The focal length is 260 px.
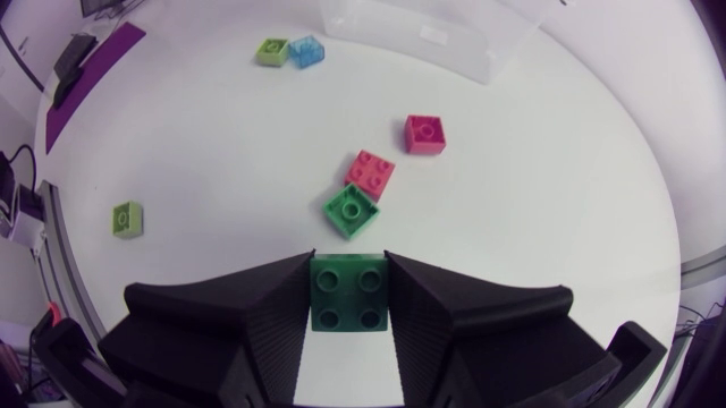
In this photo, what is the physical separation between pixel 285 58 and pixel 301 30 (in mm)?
75

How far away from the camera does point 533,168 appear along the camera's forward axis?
238 millimetres

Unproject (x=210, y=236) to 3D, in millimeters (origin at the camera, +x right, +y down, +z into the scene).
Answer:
(-126, 40, 202)

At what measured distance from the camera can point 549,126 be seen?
263 millimetres

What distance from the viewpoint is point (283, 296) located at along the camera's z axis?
0.062 m

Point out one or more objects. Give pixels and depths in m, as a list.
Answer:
- dark green brick [348, 305]: 0.095 m
- blue brick [305, 50]: 0.259 m

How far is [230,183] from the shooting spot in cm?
22.1

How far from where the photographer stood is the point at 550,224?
0.215 m

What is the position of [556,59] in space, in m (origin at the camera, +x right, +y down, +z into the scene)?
(0.393, -0.254, 0.332)

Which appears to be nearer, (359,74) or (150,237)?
(150,237)

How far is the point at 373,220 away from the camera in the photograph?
0.665ft

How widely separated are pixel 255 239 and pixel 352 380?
14.1 centimetres

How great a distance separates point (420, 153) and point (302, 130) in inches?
4.49

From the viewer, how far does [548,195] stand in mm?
227

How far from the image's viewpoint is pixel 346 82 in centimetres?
26.7

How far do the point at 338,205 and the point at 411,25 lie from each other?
0.217m

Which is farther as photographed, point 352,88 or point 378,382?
point 352,88

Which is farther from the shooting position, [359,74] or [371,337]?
[359,74]
